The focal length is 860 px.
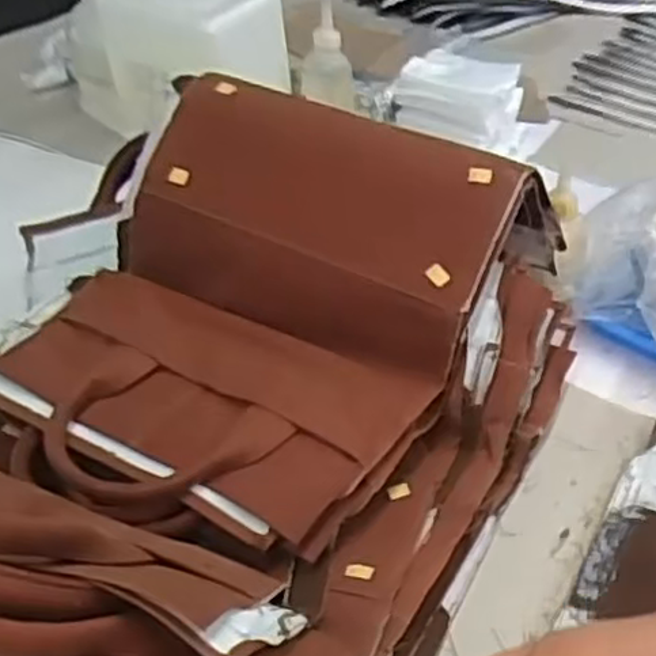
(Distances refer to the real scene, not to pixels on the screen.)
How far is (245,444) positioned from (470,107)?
652mm

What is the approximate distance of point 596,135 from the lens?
1.162m

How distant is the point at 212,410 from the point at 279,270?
0.116 metres

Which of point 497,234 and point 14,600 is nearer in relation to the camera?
point 14,600

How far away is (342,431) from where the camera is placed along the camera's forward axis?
1.803ft

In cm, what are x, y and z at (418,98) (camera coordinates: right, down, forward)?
(11.4, -26.2, 108.4)

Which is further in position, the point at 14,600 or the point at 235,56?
the point at 235,56

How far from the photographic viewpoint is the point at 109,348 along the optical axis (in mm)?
612

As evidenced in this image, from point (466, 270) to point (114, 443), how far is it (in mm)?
249

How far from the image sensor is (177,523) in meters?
0.518

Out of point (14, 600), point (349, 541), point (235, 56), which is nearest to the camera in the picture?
point (14, 600)

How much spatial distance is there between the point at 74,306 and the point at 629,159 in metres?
0.750

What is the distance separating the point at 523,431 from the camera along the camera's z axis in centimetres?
67.2

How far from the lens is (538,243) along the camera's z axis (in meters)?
0.716

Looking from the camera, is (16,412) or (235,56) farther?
(235,56)

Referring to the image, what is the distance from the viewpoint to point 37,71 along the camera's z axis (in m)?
1.219

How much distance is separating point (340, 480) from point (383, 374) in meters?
0.090

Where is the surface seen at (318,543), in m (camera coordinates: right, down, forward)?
(-0.007, 0.131, 0.518)

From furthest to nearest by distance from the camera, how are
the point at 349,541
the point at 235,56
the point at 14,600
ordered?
the point at 235,56 > the point at 349,541 > the point at 14,600

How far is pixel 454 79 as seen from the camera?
109.7 cm

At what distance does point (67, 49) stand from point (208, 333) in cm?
72.6

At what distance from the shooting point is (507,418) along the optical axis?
2.019 ft

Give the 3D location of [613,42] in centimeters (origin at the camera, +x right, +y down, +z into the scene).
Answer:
(46.7, -45.7, 144.6)
